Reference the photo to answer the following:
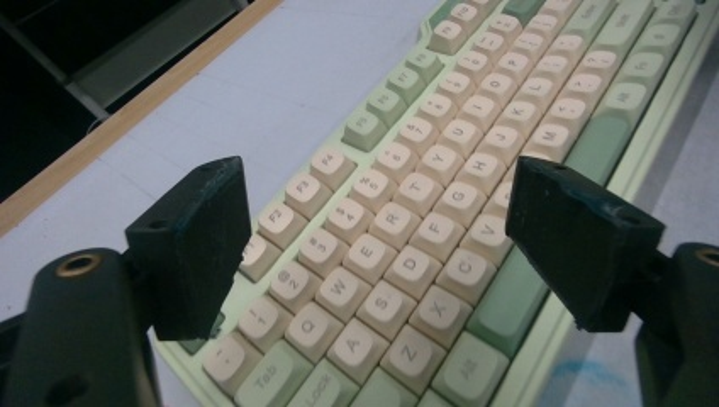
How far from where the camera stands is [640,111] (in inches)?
6.46

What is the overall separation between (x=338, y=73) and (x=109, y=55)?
141.1 centimetres

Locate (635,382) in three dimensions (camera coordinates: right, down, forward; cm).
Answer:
(9.7, 6.3, 12.9)

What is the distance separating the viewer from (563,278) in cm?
8.5

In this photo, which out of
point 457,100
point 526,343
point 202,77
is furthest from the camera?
point 202,77

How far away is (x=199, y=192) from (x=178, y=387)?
0.14 metres

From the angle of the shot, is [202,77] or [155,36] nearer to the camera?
[202,77]

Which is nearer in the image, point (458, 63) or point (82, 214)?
point (458, 63)

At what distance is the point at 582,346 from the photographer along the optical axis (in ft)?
0.46

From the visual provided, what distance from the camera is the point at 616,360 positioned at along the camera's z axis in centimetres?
13.4

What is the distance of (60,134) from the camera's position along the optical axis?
132.9 centimetres

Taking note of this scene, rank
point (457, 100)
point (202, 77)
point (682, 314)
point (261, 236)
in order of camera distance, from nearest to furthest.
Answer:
point (682, 314) → point (261, 236) → point (457, 100) → point (202, 77)

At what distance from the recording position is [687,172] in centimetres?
16.7

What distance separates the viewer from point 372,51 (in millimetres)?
299

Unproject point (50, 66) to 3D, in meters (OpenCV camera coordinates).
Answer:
(-1.030, -0.459, 1.201)

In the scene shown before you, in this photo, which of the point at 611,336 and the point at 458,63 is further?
the point at 458,63

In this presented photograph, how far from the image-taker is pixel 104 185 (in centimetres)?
29.2

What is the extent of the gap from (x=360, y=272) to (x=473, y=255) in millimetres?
46

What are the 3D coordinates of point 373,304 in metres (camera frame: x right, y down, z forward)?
(0.005, 0.038, 0.140)

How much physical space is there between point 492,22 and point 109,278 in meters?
0.23

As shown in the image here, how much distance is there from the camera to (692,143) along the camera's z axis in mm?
175

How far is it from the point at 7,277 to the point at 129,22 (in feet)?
4.60
